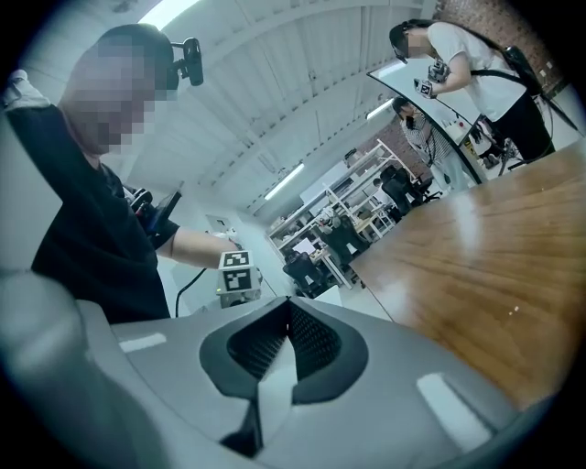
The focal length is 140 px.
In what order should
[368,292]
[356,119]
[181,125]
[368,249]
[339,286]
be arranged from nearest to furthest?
1. [368,249]
2. [181,125]
3. [368,292]
4. [339,286]
5. [356,119]

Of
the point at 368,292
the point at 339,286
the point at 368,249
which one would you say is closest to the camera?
the point at 368,249

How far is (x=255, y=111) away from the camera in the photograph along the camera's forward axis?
5.060 ft

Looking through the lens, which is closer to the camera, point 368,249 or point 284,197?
point 368,249

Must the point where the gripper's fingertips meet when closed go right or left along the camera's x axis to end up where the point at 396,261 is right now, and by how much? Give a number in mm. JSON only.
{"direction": "right", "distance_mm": 391}

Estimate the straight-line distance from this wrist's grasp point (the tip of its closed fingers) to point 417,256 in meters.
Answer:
0.477

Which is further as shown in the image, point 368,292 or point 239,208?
point 239,208

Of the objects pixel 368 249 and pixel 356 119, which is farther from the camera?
pixel 356 119

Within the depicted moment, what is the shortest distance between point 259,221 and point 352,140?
144.09 inches

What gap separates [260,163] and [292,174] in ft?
2.302

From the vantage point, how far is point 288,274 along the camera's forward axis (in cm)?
226.9

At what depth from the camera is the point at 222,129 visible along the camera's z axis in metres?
1.497

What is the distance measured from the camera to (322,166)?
3653mm

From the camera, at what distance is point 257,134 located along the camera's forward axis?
1.920m

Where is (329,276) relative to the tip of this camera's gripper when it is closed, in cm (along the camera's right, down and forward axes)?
(76.3, 87.6, 260.0)

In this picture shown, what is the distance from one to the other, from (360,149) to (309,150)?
6.002 ft

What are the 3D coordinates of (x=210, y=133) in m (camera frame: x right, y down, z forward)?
(-1.064, -1.266, 1.422)

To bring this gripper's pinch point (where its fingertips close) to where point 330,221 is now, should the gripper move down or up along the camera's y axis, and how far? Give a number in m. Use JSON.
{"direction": "up", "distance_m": 0.181}

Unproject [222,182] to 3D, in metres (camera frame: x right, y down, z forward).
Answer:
(-1.207, -0.839, 2.201)

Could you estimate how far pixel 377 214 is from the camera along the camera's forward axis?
2664 millimetres

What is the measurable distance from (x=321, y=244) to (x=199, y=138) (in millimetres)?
2681

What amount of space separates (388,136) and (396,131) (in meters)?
0.313

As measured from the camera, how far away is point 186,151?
1399 mm

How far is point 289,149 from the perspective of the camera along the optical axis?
2.739 meters

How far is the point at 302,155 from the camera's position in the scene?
3.196 m

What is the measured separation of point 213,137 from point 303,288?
2693 millimetres

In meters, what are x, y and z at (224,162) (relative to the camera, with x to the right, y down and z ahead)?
(-1.103, -1.117, 2.006)
